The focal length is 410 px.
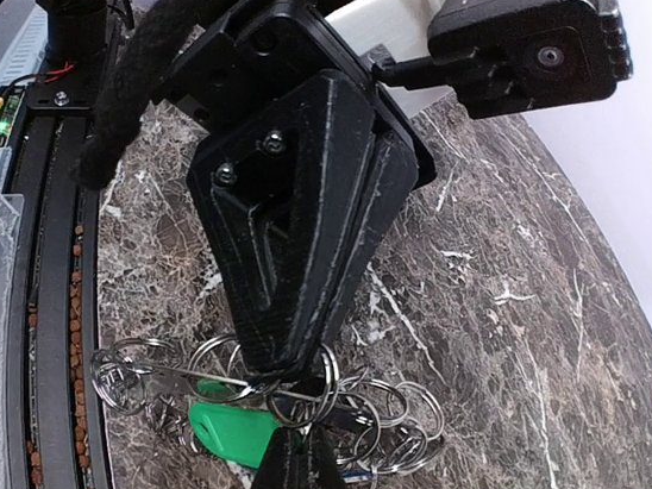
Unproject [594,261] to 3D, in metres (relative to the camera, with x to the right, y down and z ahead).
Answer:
(0.394, 0.026, 0.511)

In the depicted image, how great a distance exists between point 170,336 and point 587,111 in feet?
2.459

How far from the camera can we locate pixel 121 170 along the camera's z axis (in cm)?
29.2

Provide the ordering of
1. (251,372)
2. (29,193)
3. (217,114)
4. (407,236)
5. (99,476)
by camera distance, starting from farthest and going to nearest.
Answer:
1. (407,236)
2. (29,193)
3. (99,476)
4. (217,114)
5. (251,372)

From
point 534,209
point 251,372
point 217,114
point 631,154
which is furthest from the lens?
point 631,154

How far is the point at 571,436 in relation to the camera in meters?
0.316

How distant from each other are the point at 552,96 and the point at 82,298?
265 millimetres

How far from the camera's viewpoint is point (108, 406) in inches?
7.83

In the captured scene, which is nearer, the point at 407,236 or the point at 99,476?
the point at 99,476

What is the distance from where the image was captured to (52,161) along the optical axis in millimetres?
269

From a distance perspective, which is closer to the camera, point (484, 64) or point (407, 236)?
point (484, 64)

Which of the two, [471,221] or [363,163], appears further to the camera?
[471,221]

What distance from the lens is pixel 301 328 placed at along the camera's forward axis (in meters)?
0.092

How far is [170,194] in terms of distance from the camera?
0.299m

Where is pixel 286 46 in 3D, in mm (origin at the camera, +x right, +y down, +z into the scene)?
(-10, -54, 103)

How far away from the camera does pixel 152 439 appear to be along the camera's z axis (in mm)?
199

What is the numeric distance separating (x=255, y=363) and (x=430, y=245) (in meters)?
0.310

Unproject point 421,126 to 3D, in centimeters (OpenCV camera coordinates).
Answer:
(12.6, -15.3, 50.9)

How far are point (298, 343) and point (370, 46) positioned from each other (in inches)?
3.87

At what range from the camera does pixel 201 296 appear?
0.862 ft

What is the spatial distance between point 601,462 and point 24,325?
510mm

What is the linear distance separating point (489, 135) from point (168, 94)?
1.839 ft

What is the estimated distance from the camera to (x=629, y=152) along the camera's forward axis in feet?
1.808
